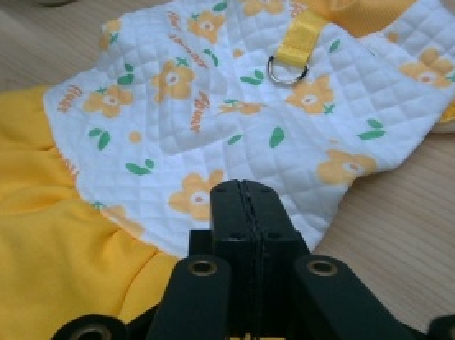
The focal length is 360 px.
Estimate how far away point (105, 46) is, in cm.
22.6
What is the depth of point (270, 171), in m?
0.16
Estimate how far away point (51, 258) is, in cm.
15.6
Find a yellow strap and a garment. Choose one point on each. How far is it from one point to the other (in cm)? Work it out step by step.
Yellow strap: at (306, 27), depth ≈ 21.5 cm
Garment: at (104, 150), depth ≈ 20.0 cm
Difference across the image ≈ 14.0 cm
Depth difference = 21.5 − 20.0 = 1.5 cm
Total distance = √(difference across the image² + depth difference²) = √(14.0² + 1.5²) = 14.1 cm
